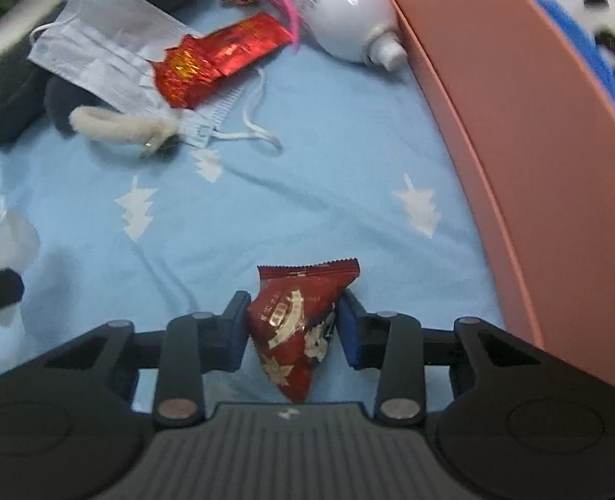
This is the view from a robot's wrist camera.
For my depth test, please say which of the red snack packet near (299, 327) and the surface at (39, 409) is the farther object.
the red snack packet near (299, 327)
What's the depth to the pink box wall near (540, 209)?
roughly 12.7cm
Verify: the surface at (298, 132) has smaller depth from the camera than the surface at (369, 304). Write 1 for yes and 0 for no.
0
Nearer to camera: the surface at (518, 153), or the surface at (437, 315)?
the surface at (518, 153)
